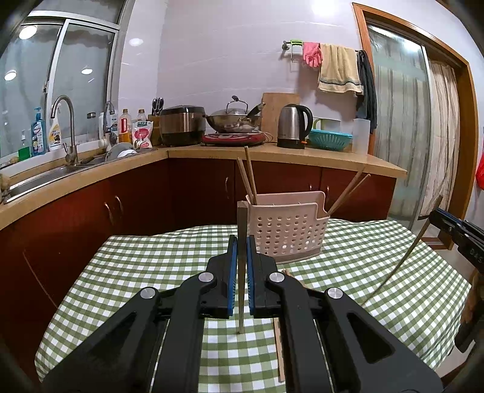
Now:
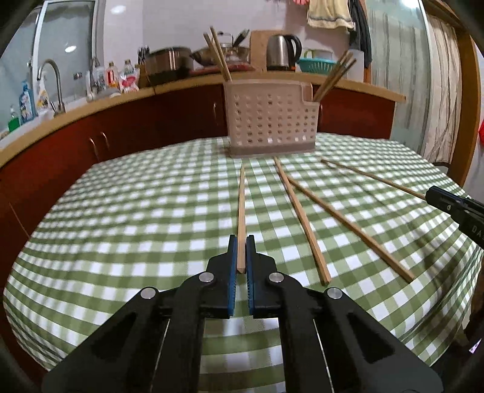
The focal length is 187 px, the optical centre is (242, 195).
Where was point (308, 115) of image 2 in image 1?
[319, 227]
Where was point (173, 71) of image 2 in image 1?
[187, 132]
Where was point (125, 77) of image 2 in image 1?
[138, 128]
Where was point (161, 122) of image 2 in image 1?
[172, 186]
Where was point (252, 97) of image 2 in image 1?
[273, 219]
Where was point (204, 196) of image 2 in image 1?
hidden
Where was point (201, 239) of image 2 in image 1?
[235, 350]
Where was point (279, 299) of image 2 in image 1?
on the gripper
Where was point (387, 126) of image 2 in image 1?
[387, 202]
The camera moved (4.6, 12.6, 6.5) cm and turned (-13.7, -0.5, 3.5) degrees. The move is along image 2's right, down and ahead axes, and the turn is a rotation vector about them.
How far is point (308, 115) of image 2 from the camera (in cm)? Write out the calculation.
Same point in image 1: (319, 227)
Lens distortion: too large to triangulate
Estimated depth ≈ 32.5 cm
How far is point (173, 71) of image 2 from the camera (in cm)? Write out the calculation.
Same point in image 1: (187, 132)
Lens distortion: too large to triangulate
Estimated depth ≈ 80.5 cm
